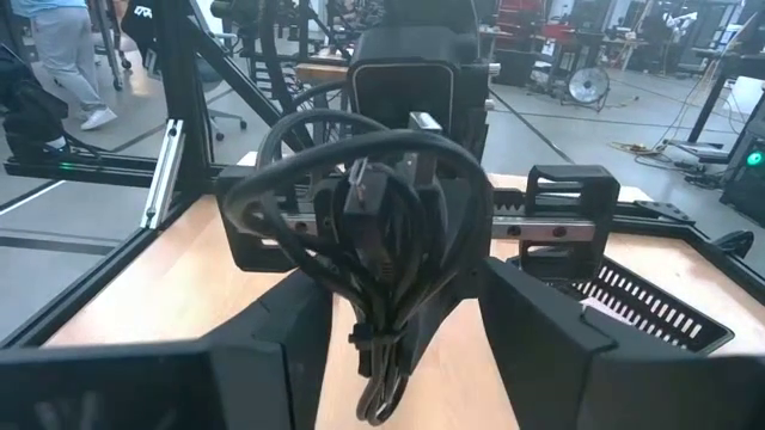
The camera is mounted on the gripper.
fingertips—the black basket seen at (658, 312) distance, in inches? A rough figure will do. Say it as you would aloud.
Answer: Fourteen inches
